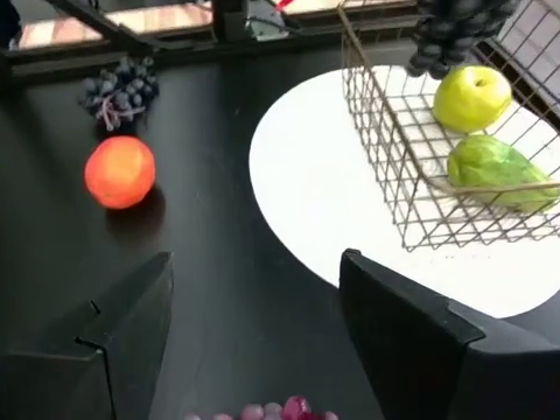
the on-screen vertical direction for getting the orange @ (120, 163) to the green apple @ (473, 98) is up
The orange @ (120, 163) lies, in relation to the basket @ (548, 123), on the left side of it in the image.
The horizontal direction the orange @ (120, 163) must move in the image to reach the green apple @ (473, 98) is right.
